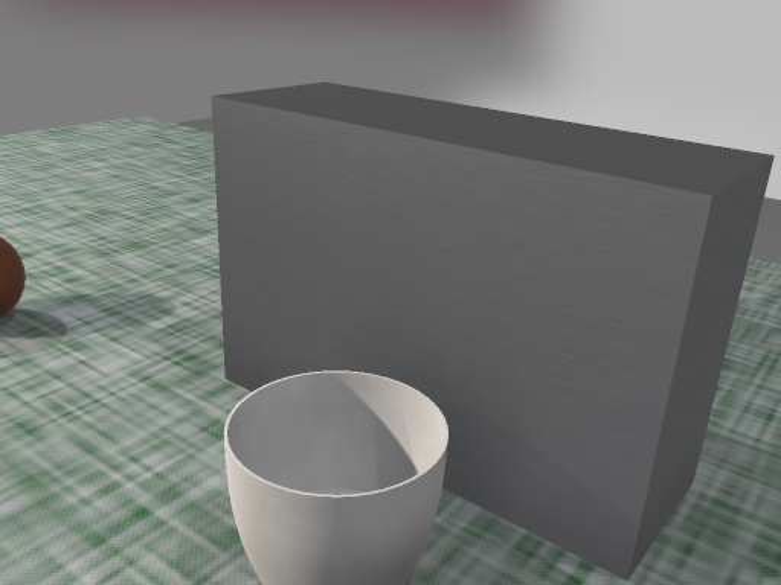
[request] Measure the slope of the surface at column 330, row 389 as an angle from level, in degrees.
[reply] 89
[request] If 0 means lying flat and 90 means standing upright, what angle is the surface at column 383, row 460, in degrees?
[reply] 79
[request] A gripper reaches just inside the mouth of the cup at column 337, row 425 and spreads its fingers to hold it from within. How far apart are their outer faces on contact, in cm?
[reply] 7.5
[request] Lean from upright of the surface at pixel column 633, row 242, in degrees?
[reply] 0
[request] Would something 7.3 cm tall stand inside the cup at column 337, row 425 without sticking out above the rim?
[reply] no
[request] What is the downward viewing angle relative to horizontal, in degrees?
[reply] 23
